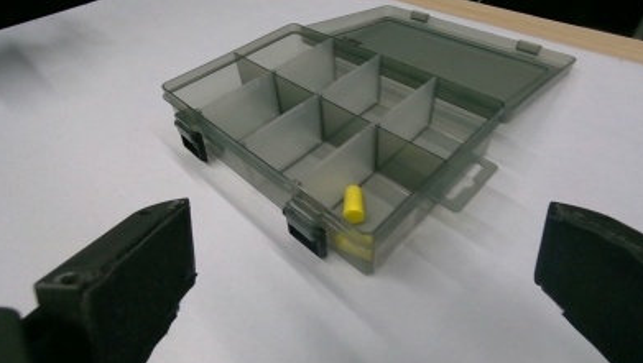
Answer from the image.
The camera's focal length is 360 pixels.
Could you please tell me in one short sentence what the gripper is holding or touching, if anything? The gripper isn't holding anything.
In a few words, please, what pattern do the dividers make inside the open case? A grid of rectangular compartments
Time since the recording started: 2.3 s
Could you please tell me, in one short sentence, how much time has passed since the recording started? 2.3 s have passed since the recording started.
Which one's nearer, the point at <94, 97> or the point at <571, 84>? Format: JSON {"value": "point at <571, 84>"}
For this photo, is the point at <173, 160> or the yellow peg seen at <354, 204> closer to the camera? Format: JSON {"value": "yellow peg seen at <354, 204>"}
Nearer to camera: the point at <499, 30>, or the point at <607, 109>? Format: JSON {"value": "point at <607, 109>"}
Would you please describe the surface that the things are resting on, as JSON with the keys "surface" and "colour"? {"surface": "flat tabletop or sheet", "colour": "white"}
